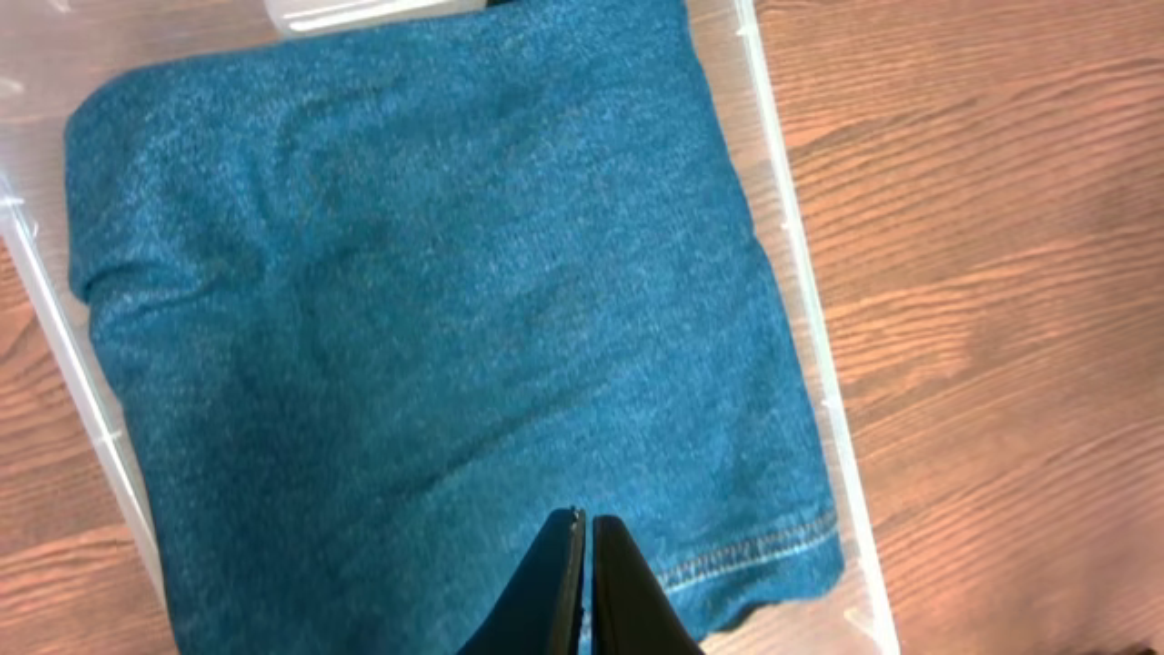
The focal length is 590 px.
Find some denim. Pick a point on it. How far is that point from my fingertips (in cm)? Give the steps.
Where the fingertips would meet: pixel (578, 538), depth ≈ 9.5 cm
Denim: pixel (437, 312), depth ≈ 23.4 cm
Forward = object depth - fingertip depth = 23.4 - 9.5 = 13.9 cm
Right of the fingertips ≈ -5.7 cm
Down from the fingertips ≈ -4.0 cm
Distance = √(forward² + right² + down²) = √(13.9² + (-5.7)² + (-4.0)²) = 15.5 cm
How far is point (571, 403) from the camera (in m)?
0.24
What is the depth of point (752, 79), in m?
0.24
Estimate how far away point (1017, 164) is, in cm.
43.9
